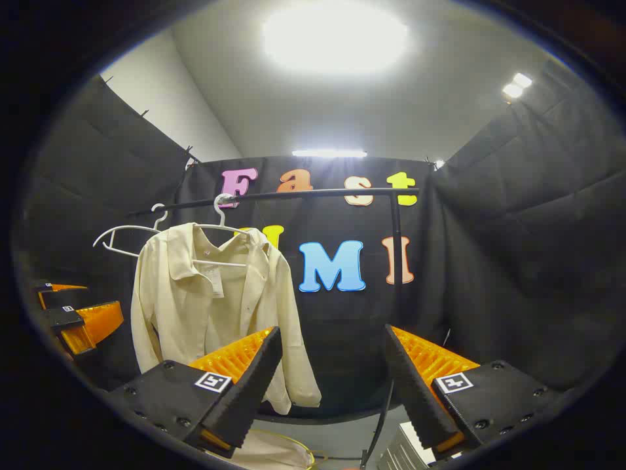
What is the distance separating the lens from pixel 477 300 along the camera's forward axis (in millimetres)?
681

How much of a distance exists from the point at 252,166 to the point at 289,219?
502 mm

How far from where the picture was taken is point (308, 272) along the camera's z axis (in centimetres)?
106.5

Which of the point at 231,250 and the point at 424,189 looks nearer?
the point at 231,250

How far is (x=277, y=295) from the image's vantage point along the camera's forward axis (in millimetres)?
501

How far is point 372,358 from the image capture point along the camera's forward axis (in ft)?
3.010

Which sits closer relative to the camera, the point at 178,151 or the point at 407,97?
the point at 178,151

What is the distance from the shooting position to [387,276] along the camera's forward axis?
1.021 m

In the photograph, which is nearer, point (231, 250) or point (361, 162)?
point (231, 250)

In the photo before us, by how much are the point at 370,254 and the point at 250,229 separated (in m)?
0.729

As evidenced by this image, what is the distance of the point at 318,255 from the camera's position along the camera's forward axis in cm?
108.6

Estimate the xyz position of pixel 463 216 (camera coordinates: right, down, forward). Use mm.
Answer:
(745, -111, 856)

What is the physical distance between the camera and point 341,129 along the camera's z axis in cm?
206.9

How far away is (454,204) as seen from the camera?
3.082 feet

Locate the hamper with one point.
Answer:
(280, 451)

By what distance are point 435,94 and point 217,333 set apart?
7.837 ft

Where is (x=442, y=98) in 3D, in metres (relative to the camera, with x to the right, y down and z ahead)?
(1.173, -1.506, 1.321)

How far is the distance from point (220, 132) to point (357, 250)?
7.245 ft
